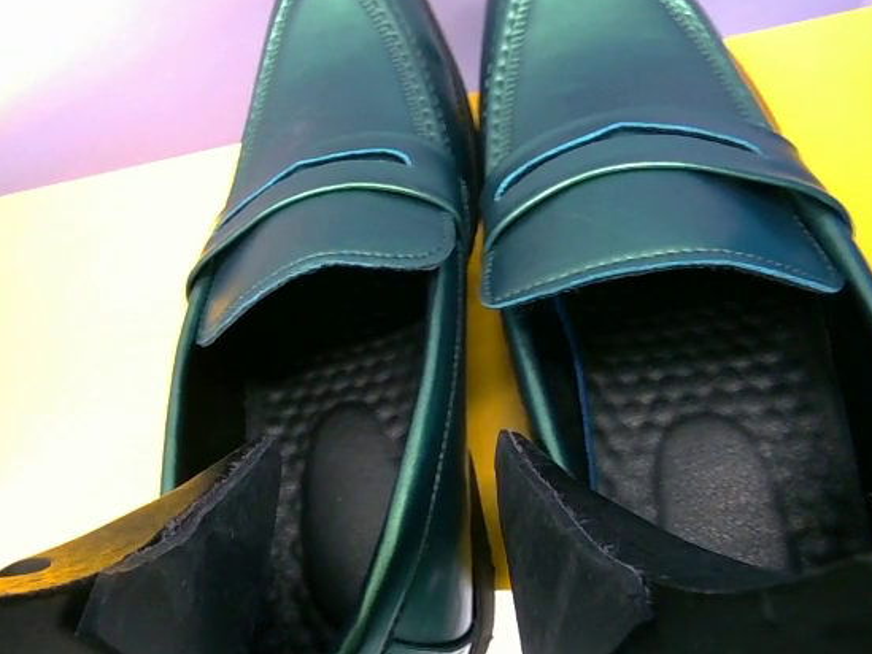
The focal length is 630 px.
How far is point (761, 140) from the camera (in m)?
0.157
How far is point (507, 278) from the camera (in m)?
0.152
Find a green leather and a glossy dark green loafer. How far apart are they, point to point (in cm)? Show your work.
Green leather: at (639, 161), depth ≈ 14.9 cm
Glossy dark green loafer: at (321, 343), depth ≈ 19.6 cm
Gap in the image plane ≈ 9.2 cm
Depth gap = 19.6 − 14.9 = 4.7 cm
Straight-line distance = √(gap in the image plane² + depth gap²) = √(9.2² + 4.7²) = 10.3 cm
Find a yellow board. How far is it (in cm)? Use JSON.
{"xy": [40, 299], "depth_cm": 30.5}
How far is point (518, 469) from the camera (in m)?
0.122
